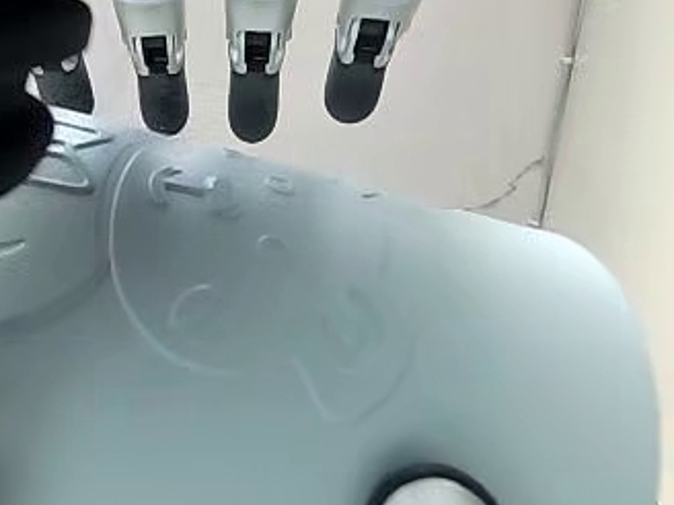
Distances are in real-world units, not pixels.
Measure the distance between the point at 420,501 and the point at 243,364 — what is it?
0.105 ft

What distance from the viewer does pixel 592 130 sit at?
2.428ft

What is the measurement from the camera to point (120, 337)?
10.3 centimetres

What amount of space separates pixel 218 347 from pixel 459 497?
0.041 meters

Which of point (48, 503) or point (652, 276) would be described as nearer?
point (48, 503)

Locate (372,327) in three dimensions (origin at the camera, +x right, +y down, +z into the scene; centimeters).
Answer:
(0.5, 1.2, 11.1)

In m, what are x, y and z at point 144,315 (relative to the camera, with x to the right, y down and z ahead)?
(-0.032, 0.011, 0.104)

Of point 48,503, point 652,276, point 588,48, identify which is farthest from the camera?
point 588,48

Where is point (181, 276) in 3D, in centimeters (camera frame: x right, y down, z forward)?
(-2.6, 0.4, 10.8)

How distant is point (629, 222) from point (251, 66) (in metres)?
0.518

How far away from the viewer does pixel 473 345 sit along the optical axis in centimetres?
11.2

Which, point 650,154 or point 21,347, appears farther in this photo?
point 650,154

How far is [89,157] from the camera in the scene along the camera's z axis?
11.1cm

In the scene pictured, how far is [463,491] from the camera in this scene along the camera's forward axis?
0.342 ft

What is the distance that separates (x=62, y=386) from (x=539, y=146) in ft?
2.739

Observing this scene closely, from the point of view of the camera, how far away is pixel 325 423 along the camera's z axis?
0.105 meters

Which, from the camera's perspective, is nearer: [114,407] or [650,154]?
[114,407]

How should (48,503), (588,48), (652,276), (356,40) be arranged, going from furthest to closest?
(588,48), (652,276), (356,40), (48,503)

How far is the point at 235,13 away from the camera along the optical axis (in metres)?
0.126

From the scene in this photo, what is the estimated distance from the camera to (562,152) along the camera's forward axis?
85.4 cm

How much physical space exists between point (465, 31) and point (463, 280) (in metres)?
0.739

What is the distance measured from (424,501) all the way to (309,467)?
1.7 cm

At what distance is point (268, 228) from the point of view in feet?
0.374
